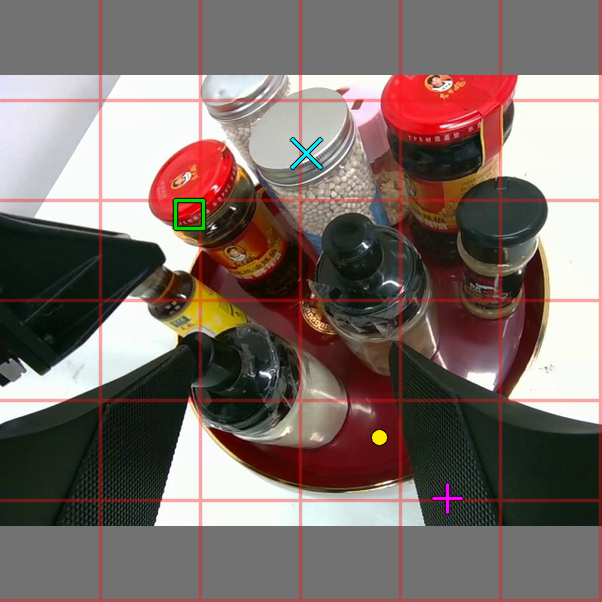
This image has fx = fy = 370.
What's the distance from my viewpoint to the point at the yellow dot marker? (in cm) approx. 26.2 centimetres
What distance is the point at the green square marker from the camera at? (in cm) approx. 22.7 centimetres
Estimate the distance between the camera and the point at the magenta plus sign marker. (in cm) approx. 9.2 centimetres
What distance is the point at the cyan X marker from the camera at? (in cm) approx. 18.4 centimetres
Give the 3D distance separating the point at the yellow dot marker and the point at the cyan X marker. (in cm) approx. 19.4 centimetres
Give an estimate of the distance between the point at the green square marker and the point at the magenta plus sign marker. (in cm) approx. 20.1 centimetres
